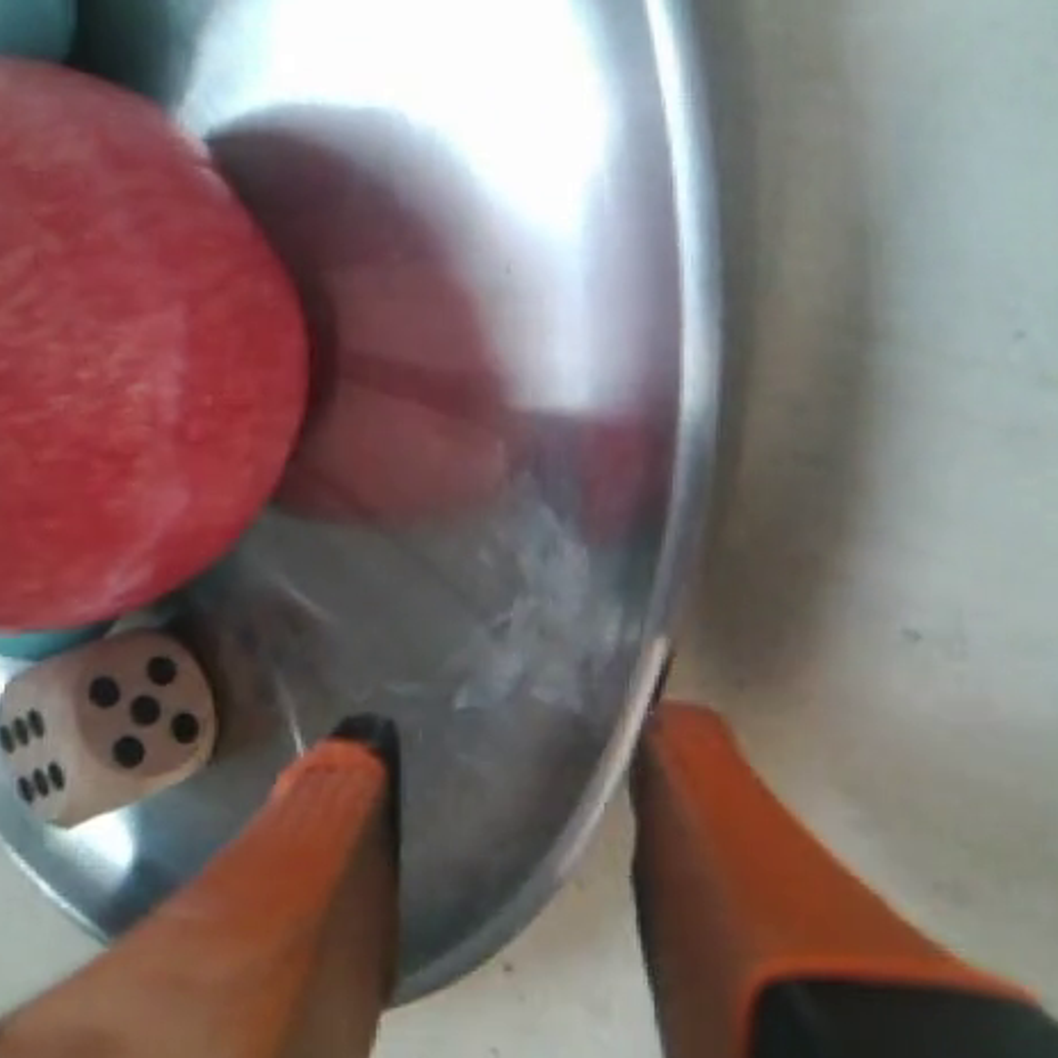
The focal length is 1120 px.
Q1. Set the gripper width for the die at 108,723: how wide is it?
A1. 3.8 centimetres

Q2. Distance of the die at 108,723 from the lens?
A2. 19.2 centimetres

